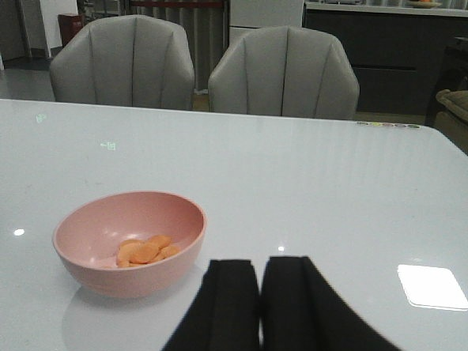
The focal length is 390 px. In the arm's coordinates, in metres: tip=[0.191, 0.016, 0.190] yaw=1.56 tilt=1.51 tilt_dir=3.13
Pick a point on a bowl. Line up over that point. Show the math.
Bowl: pixel (88, 236)
Spot straight below the gripper: below the image
Gap right in the image ≈ -0.158 m
Gap up in the image ≈ 0.222 m
Image right, in the arm's axes = (cos(yaw), sin(yaw)) = (cos(1.56), sin(1.56)) = (0.011, 1.000)
Image up, in the arm's axes = (-sin(yaw), cos(yaw)) = (-1.000, 0.011)
Move = gap right * image right + gap up * image up = -0.158 * (0.011, 1.000) + 0.222 * (-1.000, 0.011) = (-0.224, -0.156) m
New position = tip + move = (0.191, 0.016) + (-0.224, -0.156) = (-0.033, -0.140) m
Length of the move = sqrt((-0.224)^2 + (-0.156)^2) = 0.273 m
Lined up already (within 0.02 m)? 0.273 >= 0.02, so no
